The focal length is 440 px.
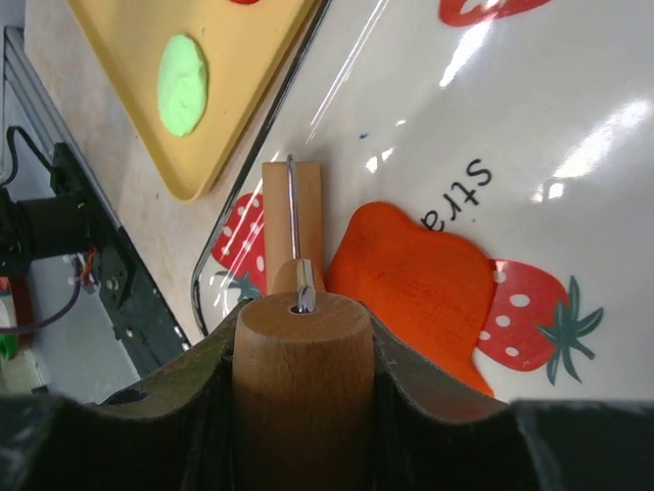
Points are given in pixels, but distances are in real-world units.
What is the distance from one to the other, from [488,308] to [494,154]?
0.063 m

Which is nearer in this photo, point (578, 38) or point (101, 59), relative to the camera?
point (578, 38)

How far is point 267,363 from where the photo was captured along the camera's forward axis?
86 millimetres

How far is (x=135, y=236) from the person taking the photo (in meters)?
0.421

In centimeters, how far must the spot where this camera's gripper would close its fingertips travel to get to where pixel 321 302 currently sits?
4.2

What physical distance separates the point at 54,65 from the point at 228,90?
1.078 feet

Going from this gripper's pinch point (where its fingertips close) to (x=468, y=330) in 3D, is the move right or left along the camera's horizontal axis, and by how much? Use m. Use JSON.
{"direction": "right", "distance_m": 0.069}

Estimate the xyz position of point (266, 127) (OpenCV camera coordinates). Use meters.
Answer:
(-0.036, -0.069, 0.257)

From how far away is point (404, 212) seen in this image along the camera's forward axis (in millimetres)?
208

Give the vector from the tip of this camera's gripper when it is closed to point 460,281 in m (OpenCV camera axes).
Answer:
(0.065, -0.006, 0.044)

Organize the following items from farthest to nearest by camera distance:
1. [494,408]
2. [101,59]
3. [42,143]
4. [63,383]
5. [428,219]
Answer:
[63,383] > [42,143] > [101,59] > [428,219] > [494,408]

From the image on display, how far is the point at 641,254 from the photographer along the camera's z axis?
14.8cm

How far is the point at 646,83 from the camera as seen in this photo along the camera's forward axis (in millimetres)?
138

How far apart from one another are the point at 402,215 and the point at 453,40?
76 mm

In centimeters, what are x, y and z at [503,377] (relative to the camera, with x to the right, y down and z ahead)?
(7.5, 5.7, 19.0)

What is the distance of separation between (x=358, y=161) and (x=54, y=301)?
60.1cm

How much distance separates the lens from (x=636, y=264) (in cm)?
14.9

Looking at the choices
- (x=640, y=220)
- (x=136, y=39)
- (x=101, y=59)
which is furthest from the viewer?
(x=101, y=59)

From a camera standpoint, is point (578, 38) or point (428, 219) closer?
point (578, 38)

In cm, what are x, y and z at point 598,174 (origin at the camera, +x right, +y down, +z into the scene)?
(9.3, -2.4, 15.2)

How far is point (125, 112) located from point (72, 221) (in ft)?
0.515

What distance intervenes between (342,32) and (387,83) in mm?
36

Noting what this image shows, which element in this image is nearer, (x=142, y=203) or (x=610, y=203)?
(x=610, y=203)

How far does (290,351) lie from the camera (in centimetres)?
8.5

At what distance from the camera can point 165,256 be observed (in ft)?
1.269

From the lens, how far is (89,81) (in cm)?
42.7

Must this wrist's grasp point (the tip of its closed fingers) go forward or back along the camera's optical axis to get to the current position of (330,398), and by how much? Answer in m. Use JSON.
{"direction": "back", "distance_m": 0.063}
